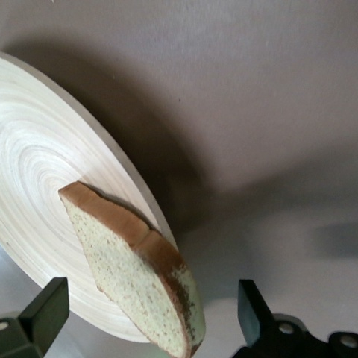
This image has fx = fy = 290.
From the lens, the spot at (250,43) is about 14 cm away.
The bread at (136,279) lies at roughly 18 cm from the camera.
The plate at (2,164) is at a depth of 29 cm.
